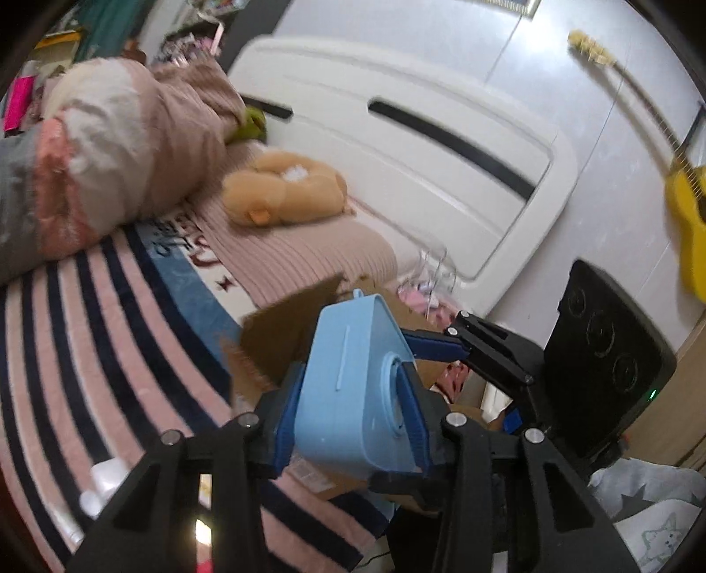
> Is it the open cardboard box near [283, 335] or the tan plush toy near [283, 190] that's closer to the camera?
The open cardboard box is nearer the lens.
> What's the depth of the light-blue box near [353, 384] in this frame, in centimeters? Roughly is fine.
Approximately 9 cm.
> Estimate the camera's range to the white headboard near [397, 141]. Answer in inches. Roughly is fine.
About 26 in from the camera.
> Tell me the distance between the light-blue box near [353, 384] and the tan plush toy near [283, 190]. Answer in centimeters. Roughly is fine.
I get 48 cm.
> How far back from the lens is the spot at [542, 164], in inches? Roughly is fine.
Maybe 19 in.
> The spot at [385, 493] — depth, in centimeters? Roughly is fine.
Its depth is about 8 cm.
